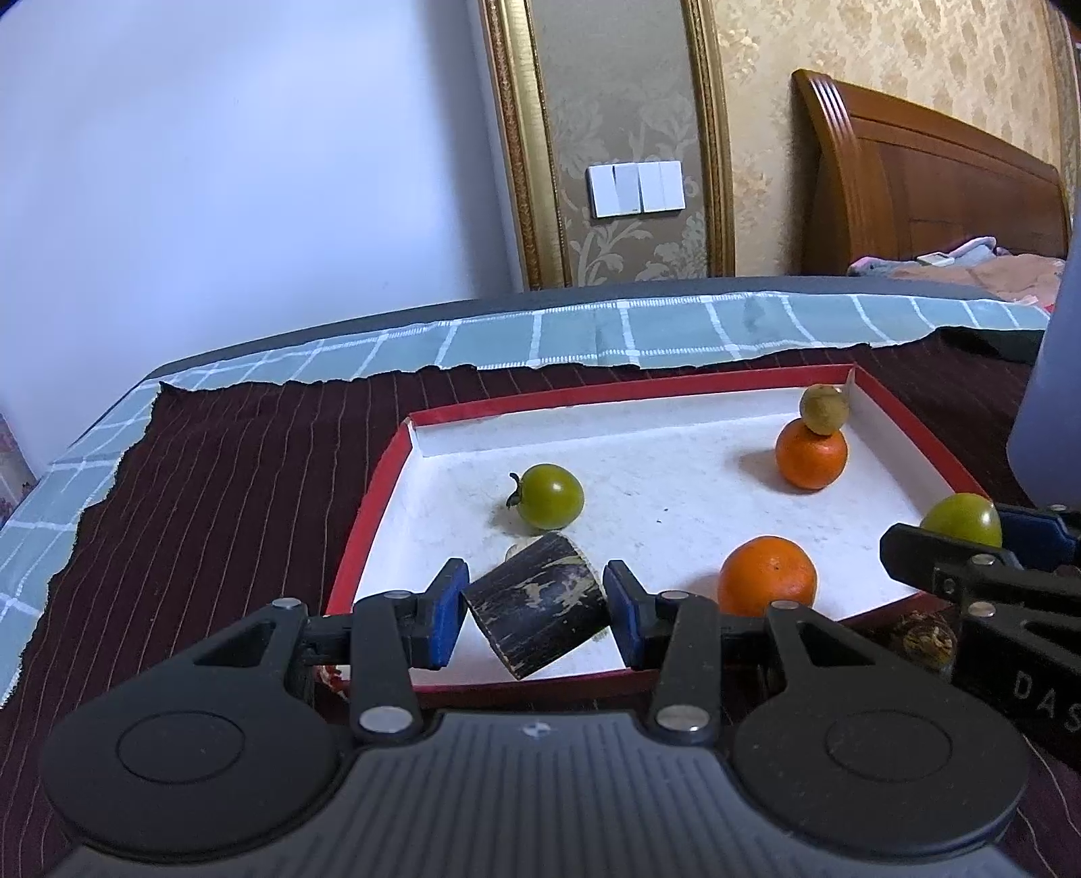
depth reading for the worktop at (608,331) ... 48.3 centimeters
the green tomato at (550,496) width ... 3.5 centimeters
estimated depth of the carved brown wooden headboard at (925,196) ... 83.6 centimeters
the green tomato at (550,496) depth ... 25.1 centimeters
measured distance the green tomato at (550,496) to the carved brown wooden headboard at (925,196) ... 127.8 centimeters
